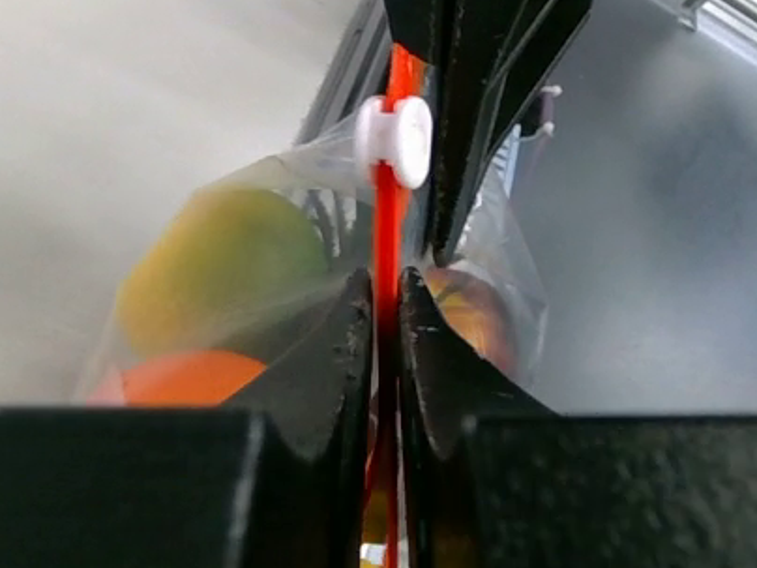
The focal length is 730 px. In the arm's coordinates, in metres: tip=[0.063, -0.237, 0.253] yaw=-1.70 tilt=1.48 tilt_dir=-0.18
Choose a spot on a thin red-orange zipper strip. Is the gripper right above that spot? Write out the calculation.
Thin red-orange zipper strip: at (388, 212)
Going straight down, the gripper lands at: (383, 282)
Gap right in the picture ~ -0.006 m
Gap up in the picture ~ 0.005 m
Picture right, in the arm's axes = (cos(yaw), sin(yaw)) = (cos(-1.70), sin(-1.70)) = (-0.129, -0.992)
Picture up, in the arm's axes = (-sin(yaw), cos(yaw)) = (0.992, -0.129)
Move = gap right * picture right + gap up * picture up = -0.006 * (-0.129, -0.992) + 0.005 * (0.992, -0.129) = (0.006, 0.005) m
Goal = tip + move = (0.063, -0.237) + (0.006, 0.005) = (0.069, -0.232) m
Distance to move = sqrt(0.006**2 + 0.005**2) = 0.008 m
Lined up (within 0.02 m)? 0.008 < 0.02, so yes
